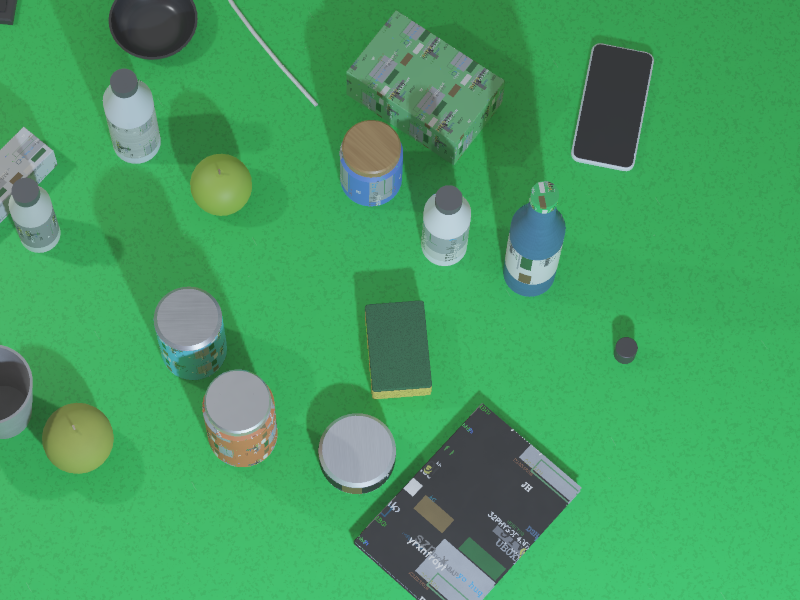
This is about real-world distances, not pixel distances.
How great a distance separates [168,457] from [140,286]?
0.21 m

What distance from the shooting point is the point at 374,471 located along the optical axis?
8.257 ft

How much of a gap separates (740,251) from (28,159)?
0.82m

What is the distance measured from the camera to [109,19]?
8.878ft

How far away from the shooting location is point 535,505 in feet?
8.29

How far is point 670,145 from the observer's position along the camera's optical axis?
106.13 inches

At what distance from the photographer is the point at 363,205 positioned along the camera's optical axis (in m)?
2.66

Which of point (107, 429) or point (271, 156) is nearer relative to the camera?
point (107, 429)

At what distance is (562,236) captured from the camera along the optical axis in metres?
2.50

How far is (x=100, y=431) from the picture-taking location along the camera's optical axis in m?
2.50

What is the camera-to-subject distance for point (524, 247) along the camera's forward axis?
2497mm

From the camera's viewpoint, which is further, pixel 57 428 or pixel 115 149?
pixel 115 149

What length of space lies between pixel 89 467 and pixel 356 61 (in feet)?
1.84

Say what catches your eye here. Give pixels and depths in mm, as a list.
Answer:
- phone [612,107]: 2702 mm
- bowl [153,26]: 2731 mm

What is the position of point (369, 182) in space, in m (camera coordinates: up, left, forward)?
(0.132, 0.034, 2.590)

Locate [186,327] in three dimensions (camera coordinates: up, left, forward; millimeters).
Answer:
(-30, 231, 2490)

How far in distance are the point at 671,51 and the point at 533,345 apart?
0.41 meters
